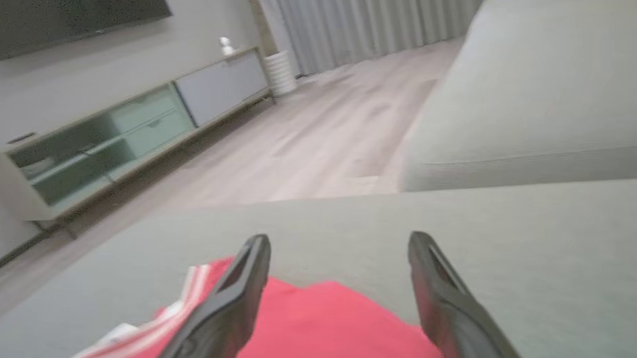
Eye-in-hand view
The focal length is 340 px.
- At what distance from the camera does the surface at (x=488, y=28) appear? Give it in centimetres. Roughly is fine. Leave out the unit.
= 109
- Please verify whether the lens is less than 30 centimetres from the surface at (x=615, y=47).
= No.
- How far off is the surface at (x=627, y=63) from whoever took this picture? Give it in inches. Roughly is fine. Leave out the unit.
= 19
